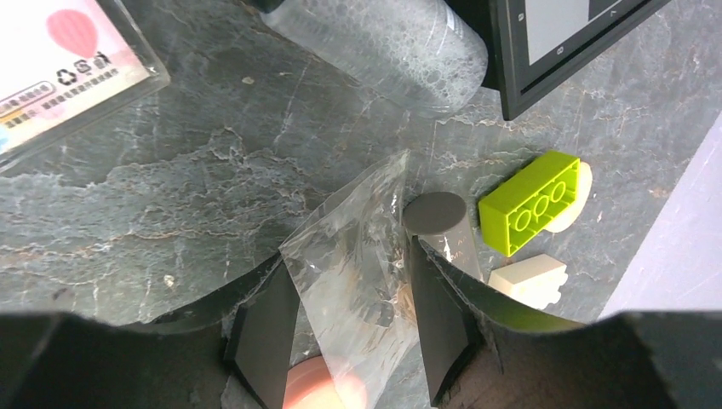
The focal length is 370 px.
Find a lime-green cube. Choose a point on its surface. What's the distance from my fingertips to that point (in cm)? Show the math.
Where the fingertips would meet: at (355, 247), depth ~ 15.0 cm
Lime-green cube: at (532, 198), depth ~ 20.6 cm
Forward = object depth - fingertip depth = 20.6 - 15.0 = 5.6 cm
Right of the fingertips ~ 9.9 cm
Down from the fingertips ~ -2.1 cm
Distance = sqrt(forward**2 + right**2 + down**2) = sqrt(5.6**2 + 9.9**2 + (-2.1)**2) = 11.6 cm
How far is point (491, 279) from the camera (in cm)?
24.9
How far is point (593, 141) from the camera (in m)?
0.259
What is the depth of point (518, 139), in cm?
21.0
